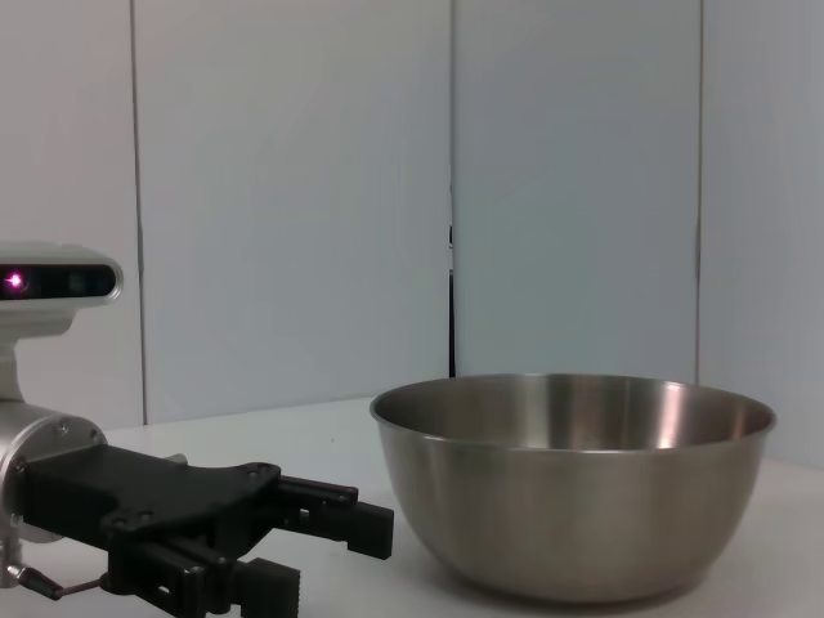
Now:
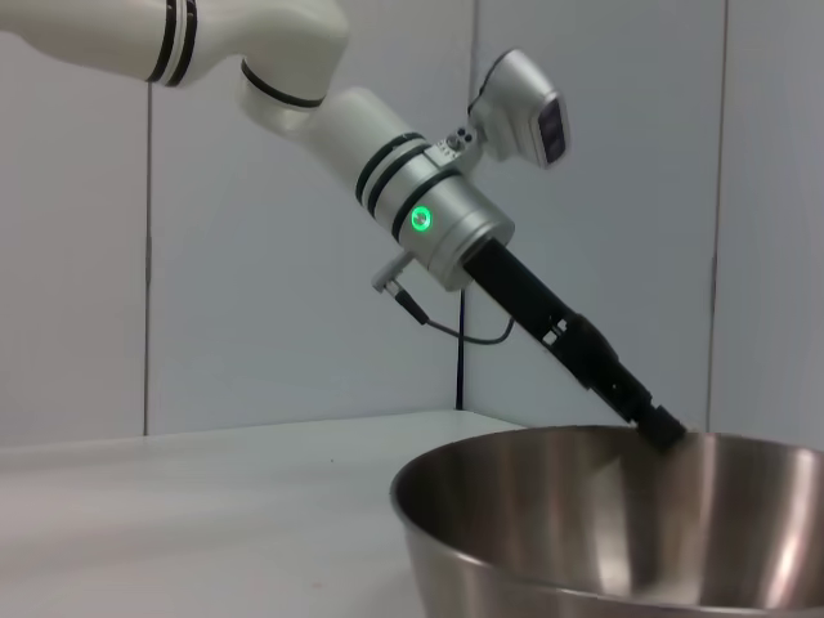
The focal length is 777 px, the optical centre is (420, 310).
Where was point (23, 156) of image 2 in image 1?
[11, 152]
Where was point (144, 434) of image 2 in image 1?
[144, 424]
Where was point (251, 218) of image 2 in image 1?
[240, 206]
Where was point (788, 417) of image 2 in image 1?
[774, 377]
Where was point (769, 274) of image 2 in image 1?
[751, 240]
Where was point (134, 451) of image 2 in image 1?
[136, 440]
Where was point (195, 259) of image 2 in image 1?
[186, 249]
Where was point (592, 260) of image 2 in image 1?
[579, 235]
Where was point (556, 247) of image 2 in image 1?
[543, 224]
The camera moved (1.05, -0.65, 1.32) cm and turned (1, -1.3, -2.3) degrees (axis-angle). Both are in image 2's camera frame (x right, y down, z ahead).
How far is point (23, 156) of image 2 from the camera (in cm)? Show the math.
Same point in image 1: (11, 152)
Lens distortion: small
Without the rotation = (11, 152) rotated by (-1, 1.3, 2.3) degrees = (41, 152)
Parallax in x = 41 - 23 = 18 px
Pixels from centre = 41 - 420 = -379 px
Depth = (focal length * move right - pixels from centre * move ahead) / parallax = (777 * 1.05 - (-379) * 1.32) / 18 = (815.85 - (-500.28)) / 18 = 1316.13 / 18 = 73.1 cm
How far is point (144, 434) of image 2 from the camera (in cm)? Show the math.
Same point in image 1: (144, 424)
Lens distortion: small
Without the rotation = (144, 424) rotated by (-1, 1.3, 2.3) degrees = (158, 426)
Parallax in x = 158 - 144 = 14 px
Pixels from centre = 158 - 420 = -262 px
Depth = (focal length * move right - pixels from centre * move ahead) / parallax = (777 * 1.05 - (-262) * 1.32) / 14 = (815.85 - (-345.84)) / 14 = 1161.69 / 14 = 83.0 cm
